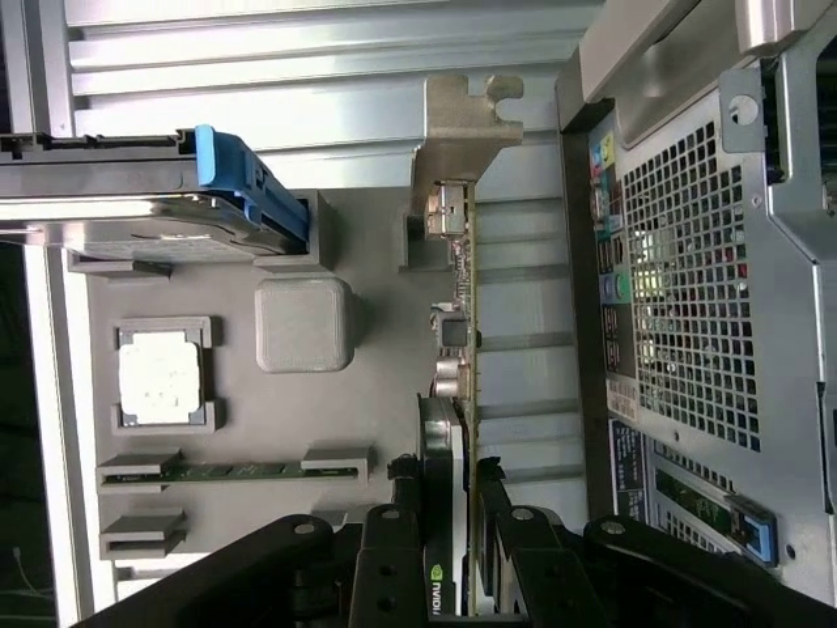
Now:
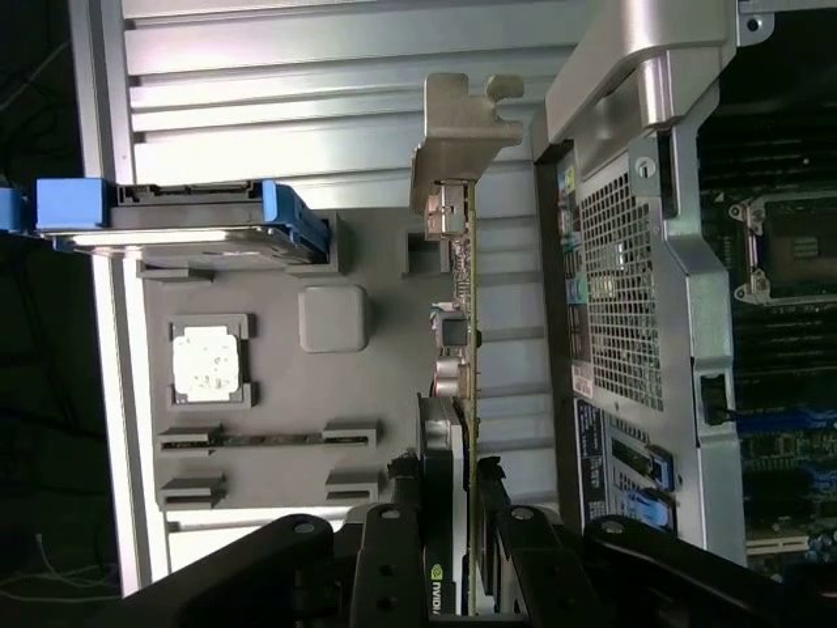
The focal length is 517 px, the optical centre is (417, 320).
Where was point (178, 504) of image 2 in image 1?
[123, 551]
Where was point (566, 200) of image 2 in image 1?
[602, 177]
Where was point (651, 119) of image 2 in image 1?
[756, 40]
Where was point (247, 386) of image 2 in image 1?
[211, 405]
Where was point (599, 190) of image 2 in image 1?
[653, 158]
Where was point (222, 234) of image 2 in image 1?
[147, 206]
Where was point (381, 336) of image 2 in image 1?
[375, 343]
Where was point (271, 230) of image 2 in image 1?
[215, 201]
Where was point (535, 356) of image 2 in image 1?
[559, 368]
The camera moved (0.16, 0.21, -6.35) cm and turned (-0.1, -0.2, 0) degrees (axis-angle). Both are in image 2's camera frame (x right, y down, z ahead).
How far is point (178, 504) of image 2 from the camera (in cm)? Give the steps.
Match in image 1: (123, 551)
Lens distortion: small
With the camera's turn undone = (123, 551) rotated by (0.1, 0.2, 0) degrees = (126, 549)
Disparity in x = 126 - 178 = -52 px
Pixels from centre = 126 - 417 = -291 px
Depth = (focal length * move right - pixels from centre * move ahead) / disparity = (517 * 0.16 - (-291) * (-6.35)) / (-52) = (82.72 - 1847.85) / (-52) = -1765.13 / (-52) = 33.9 cm
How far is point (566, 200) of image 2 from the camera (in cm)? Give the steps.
Match in image 1: (602, 177)
Lens distortion: small
With the camera's turn undone = (602, 177) rotated by (0.1, 0.2, 0) degrees = (604, 176)
Disparity in x = 604 - 566 = 38 px
Pixels from centre = 604 - 417 = 187 px
Depth = (focal length * move right - pixels from centre * move ahead) / disparity = (517 * 0.16 - 187 * (-6.35)) / 38 = (82.72 - (-1187.45)) / 38 = 1270.17 / 38 = 33.4 cm
